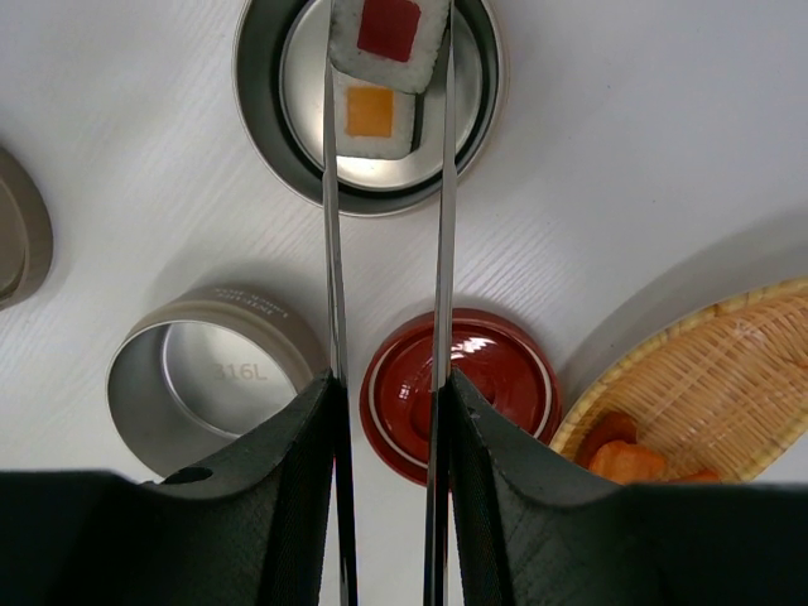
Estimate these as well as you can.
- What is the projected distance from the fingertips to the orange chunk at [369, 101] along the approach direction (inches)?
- 5.2 in
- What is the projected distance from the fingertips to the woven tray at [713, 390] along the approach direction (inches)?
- 2.5 in
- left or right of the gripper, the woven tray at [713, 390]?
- right
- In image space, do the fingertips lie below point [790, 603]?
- no
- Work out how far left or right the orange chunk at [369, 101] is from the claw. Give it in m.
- left by 0.011 m
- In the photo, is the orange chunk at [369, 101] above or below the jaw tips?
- above
